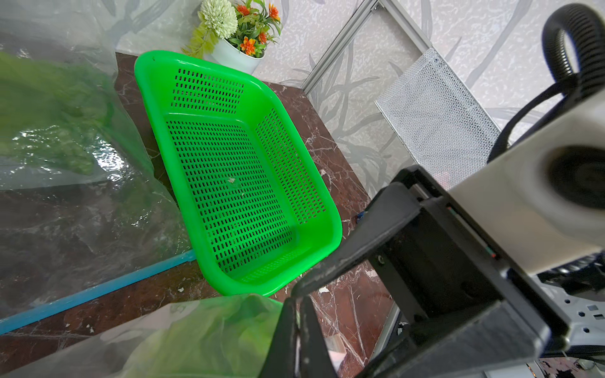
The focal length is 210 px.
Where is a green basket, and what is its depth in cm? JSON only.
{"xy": [261, 217], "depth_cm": 41.0}
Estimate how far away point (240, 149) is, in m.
0.462
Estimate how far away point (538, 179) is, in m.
0.073
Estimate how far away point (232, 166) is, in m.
0.426
